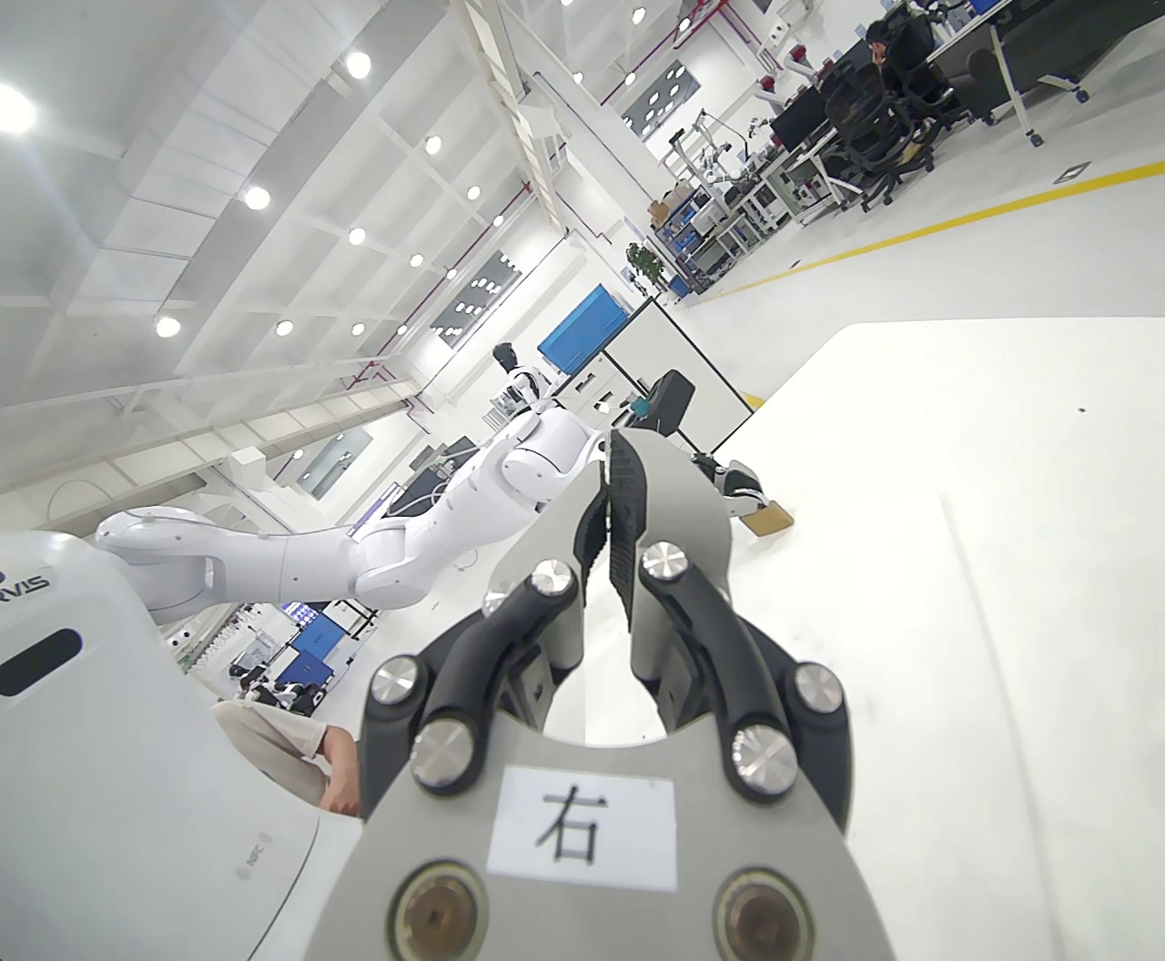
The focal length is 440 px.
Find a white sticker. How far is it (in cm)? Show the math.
Location: (560, 825)
Endpoints: (495, 820), (676, 836)
Apparent size = √((676 - 495)² + (836 - 820)²) = 182 px
Physical size ≈ 2.2 cm
Depth = focal length × physical size / apparent size = 440 × 2.2 / 182 = 5.3 cm
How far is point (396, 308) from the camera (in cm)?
561.2
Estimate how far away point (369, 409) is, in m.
5.570
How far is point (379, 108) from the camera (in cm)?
335.4
